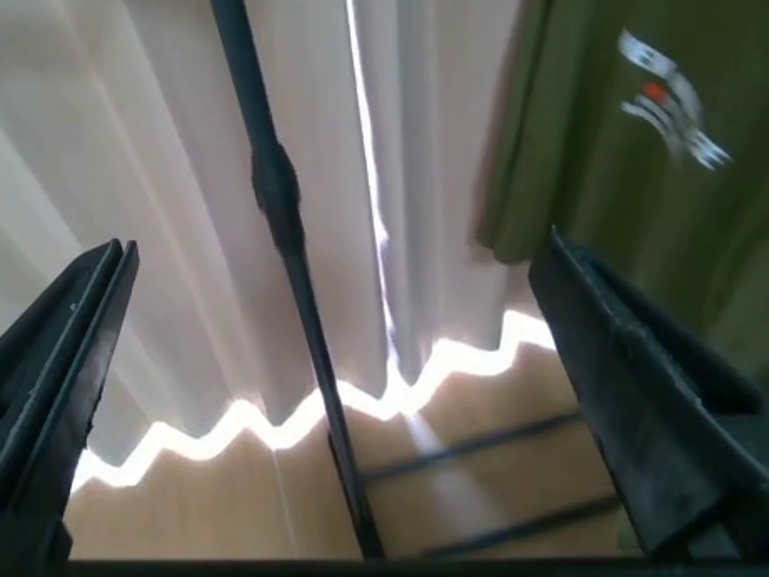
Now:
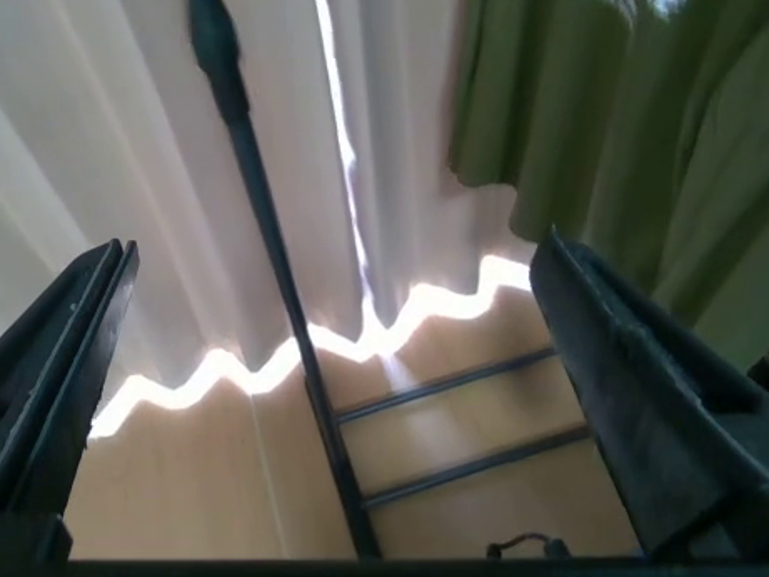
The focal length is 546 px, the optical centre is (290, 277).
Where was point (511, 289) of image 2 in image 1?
[533, 346]
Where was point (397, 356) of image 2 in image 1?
[421, 414]
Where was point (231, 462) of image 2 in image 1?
[253, 519]
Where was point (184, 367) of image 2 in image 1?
[207, 417]
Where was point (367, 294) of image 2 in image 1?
[392, 353]
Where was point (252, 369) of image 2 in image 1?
[275, 422]
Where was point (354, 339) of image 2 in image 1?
[378, 396]
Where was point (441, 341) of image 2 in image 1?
[464, 399]
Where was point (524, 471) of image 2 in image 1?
[550, 540]
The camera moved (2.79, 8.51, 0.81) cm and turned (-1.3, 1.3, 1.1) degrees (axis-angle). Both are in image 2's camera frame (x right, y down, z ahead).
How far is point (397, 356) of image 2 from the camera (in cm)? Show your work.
In image 1: (421, 414)
Lens distortion: small
Without the rotation = (421, 414) rotated by (1.3, -1.3, -1.1) degrees = (410, 398)
Parallax in y = 398 − 356 = 42 px
Pixels from centre = 398 − 277 = 121 px
Depth = (focal length × move down − pixels from centre × move ahead) / parallax = (546 × 8.51 − 121 × 0.81) / 42 = (4646.46 − 98.01) / 42 = 4548.45 / 42 = 108.3 cm
